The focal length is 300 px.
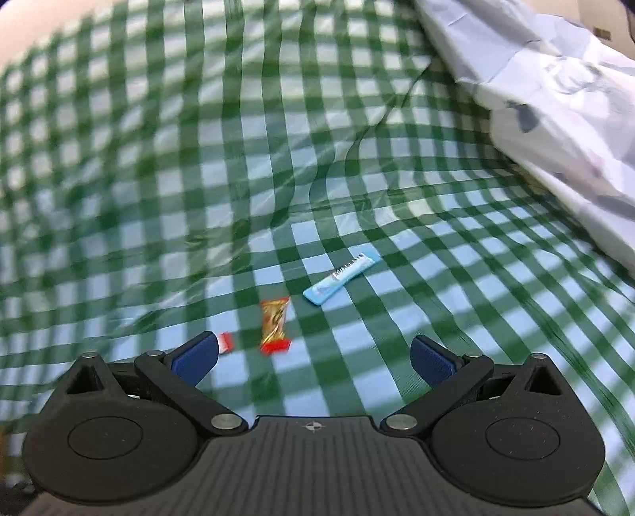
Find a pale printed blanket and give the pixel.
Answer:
[556,107]

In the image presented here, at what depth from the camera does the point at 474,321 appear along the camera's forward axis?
262 mm

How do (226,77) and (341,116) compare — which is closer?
(226,77)

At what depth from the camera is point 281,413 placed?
215 millimetres

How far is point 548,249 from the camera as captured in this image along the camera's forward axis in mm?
327

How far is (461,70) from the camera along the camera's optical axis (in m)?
0.373

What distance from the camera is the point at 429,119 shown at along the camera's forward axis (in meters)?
0.442

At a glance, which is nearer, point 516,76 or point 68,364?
point 68,364

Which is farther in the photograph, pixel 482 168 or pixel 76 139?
pixel 482 168

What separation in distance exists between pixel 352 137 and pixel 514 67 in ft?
1.224

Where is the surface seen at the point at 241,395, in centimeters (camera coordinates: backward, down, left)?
(-23.0, 11.0, 6.2)

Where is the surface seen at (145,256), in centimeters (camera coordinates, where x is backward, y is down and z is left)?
(-33.0, -1.2, 21.2)

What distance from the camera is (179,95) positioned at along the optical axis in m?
0.313

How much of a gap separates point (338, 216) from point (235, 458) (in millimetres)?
376

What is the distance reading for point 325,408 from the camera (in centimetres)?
21.6

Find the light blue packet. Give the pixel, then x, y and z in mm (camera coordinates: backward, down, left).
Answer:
(340, 278), at (-325, 14, -29)

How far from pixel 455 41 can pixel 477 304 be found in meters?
0.427

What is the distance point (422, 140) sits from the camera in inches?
17.51

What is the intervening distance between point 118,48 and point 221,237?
33.5 centimetres
